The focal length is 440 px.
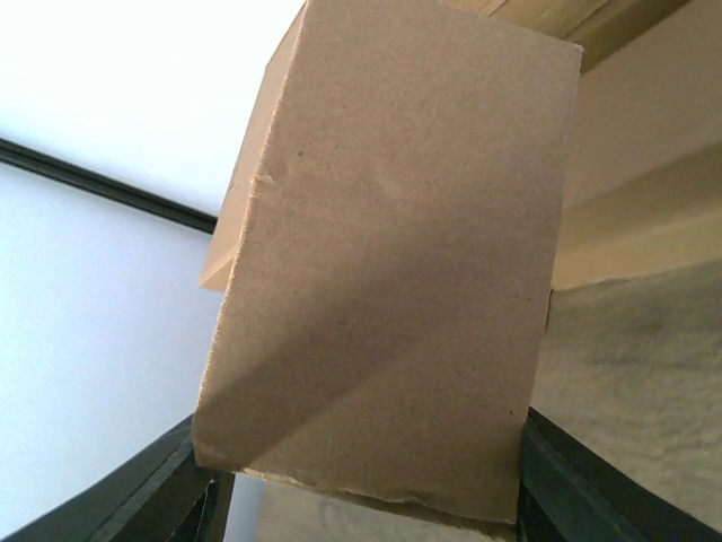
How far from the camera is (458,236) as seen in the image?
8.6 cm

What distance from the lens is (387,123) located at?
89 millimetres

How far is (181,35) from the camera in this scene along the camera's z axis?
47.9 cm

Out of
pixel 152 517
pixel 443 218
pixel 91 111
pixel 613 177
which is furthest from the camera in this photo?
pixel 91 111

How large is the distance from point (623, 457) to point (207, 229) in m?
0.762

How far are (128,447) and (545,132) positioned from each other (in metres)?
0.802

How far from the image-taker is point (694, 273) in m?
0.283

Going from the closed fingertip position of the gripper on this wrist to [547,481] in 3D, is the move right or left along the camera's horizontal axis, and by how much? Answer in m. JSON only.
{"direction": "right", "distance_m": 0.031}

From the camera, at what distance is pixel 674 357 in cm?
27.8

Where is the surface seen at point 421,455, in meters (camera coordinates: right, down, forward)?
(0.011, 0.033, 0.078)

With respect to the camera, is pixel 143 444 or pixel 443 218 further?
pixel 143 444

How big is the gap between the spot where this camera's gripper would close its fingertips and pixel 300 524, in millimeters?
599

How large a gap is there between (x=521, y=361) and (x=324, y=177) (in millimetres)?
51

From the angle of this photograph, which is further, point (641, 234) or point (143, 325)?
point (143, 325)

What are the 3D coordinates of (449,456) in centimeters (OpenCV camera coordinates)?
(1.6, 3.3, 7.8)

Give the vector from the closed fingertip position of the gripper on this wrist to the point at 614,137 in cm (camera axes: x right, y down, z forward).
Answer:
(14.1, -10.9, 14.8)

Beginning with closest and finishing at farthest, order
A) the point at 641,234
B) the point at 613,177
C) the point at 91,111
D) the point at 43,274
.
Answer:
1. the point at 613,177
2. the point at 641,234
3. the point at 91,111
4. the point at 43,274

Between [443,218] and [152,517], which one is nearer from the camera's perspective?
[152,517]

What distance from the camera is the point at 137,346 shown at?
0.750m

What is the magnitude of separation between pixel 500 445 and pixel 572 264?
0.906ft

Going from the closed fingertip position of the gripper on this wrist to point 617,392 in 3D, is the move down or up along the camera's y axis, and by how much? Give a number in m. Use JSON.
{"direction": "down", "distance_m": 0.049}

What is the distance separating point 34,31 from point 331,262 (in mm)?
626

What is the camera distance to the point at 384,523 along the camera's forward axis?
0.459 m

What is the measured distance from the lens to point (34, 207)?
720mm

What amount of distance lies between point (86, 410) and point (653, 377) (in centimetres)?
75.6

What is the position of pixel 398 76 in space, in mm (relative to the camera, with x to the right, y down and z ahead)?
(8, -41, 92)

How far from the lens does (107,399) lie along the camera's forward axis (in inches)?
27.81
